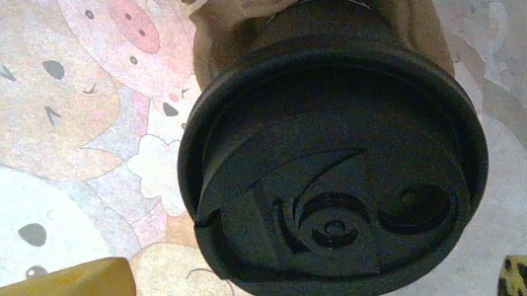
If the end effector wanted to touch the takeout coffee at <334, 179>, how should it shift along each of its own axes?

0.004 meters to the right, then 0.023 meters up, then 0.007 meters forward

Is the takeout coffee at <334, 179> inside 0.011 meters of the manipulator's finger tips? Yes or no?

no

